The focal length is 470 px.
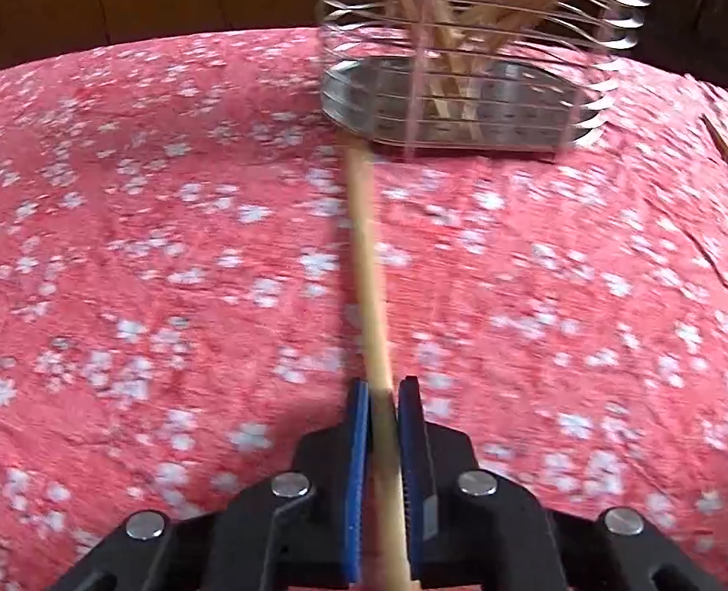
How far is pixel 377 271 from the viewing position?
161 millimetres

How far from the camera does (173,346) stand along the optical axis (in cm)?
14.0

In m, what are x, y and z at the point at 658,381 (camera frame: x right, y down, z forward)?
(0.100, 0.031, 0.137)

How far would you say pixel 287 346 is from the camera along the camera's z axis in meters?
0.142

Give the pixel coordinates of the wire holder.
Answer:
(479, 8)

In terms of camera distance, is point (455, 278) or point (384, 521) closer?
point (384, 521)

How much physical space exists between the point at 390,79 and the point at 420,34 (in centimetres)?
4.6

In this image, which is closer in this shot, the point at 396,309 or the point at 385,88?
the point at 396,309

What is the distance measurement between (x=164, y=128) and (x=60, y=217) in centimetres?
7.1

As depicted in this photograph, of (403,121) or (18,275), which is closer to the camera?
(18,275)

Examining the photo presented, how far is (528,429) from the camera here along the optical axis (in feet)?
0.421

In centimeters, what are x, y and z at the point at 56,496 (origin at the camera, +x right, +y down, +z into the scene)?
(-8.9, 5.9, 10.6)

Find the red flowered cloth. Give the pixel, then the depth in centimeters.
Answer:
(81, 275), 15.4 centimeters

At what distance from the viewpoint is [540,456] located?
123mm

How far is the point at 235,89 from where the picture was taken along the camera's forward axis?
233 millimetres

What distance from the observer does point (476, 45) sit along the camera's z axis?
17.8 centimetres

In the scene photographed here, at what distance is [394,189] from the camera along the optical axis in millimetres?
188

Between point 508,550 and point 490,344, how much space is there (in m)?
0.088

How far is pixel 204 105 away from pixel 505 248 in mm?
167

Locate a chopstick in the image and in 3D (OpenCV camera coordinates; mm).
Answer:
(368, 267), at (1, -9, 160)
